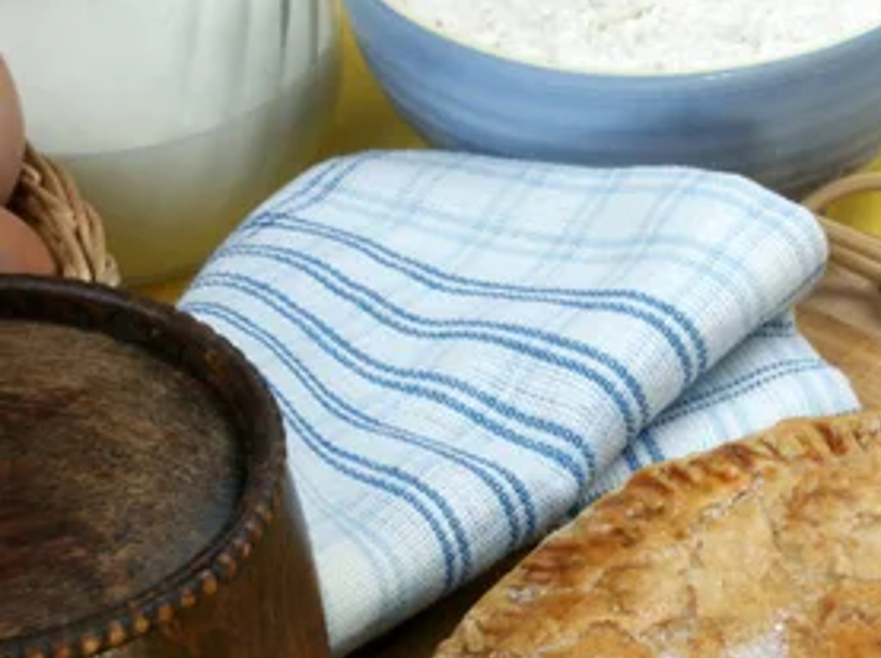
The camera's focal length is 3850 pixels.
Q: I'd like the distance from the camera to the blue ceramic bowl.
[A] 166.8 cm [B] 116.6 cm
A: B
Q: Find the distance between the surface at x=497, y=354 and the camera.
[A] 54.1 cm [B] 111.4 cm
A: B
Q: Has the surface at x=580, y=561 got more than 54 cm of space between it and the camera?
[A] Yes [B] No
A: A
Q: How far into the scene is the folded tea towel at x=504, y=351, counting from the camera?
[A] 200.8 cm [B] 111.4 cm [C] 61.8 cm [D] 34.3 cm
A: B
